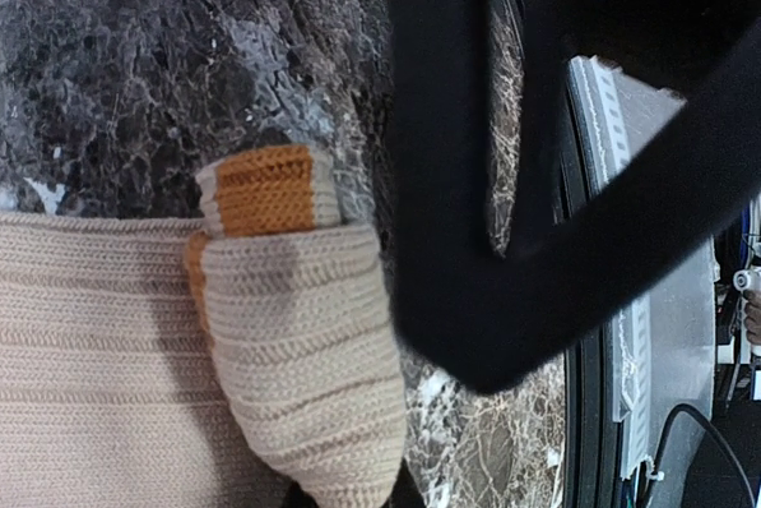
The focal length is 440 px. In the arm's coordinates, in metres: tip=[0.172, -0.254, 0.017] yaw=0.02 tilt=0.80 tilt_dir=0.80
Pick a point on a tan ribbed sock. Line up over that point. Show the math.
Tan ribbed sock: at (286, 280)
Spot straight below the gripper: (340, 459)
Error right in the picture ≈ -0.026 m
Error up in the picture ≈ 0.044 m
Picture right, in the arm's axes = (cos(yaw), sin(yaw)) = (cos(0.02), sin(0.02)) = (1.000, 0.020)
Picture up, in the arm's axes = (-sin(yaw), cos(yaw)) = (-0.020, 1.000)
Move = error right · picture right + error up · picture up = -0.026 · (1.000, 0.020) + 0.044 · (-0.020, 1.000) = (-0.027, 0.043) m
Goal = tip + move = (0.172, -0.254) + (-0.027, 0.043) = (0.145, -0.211) m
Length of the move = √((-0.027)² + 0.043²) = 0.051 m
Already lined up (within 0.02 m)? 0.051 ≥ 0.02, so no
